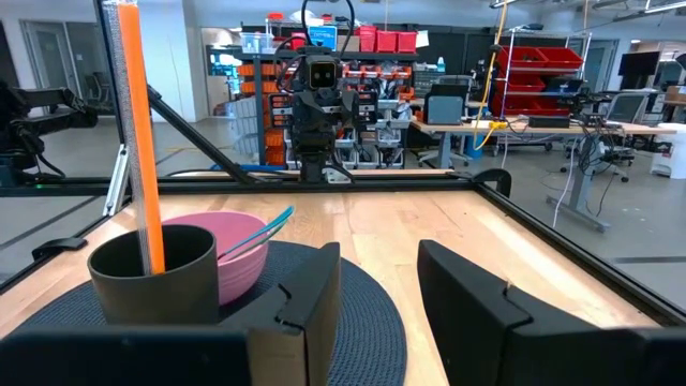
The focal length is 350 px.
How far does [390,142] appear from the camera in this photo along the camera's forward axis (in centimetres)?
238.0

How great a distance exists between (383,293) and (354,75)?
2062 mm

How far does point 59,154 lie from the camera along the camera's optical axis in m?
3.62

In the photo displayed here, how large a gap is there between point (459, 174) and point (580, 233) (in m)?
2.40

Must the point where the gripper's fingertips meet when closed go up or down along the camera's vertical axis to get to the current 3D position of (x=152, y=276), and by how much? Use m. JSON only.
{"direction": "down", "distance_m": 0.029}

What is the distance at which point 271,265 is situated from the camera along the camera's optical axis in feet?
1.52

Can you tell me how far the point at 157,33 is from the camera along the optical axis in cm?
447.9

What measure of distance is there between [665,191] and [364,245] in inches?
182.65

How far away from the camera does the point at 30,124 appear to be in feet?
2.27

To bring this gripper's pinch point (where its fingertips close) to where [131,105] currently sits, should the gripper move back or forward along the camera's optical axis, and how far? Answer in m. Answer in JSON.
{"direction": "forward", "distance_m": 0.042}

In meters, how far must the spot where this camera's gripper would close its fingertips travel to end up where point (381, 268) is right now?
0.37

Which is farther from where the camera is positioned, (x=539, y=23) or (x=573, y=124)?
(x=539, y=23)

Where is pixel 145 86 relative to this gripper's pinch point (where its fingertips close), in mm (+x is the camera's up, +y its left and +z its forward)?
(68, 101, 46)

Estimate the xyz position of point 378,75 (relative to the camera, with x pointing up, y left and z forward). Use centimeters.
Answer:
(77.9, -22.4, 224.6)

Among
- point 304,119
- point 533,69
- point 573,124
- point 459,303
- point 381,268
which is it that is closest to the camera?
point 459,303

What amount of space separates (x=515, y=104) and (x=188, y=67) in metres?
4.42

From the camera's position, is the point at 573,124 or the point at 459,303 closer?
the point at 459,303

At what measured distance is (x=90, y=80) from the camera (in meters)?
4.67

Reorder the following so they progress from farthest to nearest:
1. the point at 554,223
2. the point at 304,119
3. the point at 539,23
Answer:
1. the point at 539,23
2. the point at 554,223
3. the point at 304,119

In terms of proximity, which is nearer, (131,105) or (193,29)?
(131,105)

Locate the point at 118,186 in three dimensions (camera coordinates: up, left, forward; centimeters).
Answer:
(1.8, 43.4, 65.7)

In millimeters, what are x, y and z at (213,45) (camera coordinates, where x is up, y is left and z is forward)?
(2053, 1792, 4707)

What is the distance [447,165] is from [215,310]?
9.116 feet

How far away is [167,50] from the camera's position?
4543mm

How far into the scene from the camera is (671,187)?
12.421ft

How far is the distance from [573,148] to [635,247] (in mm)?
920

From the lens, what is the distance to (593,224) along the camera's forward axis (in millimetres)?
2805
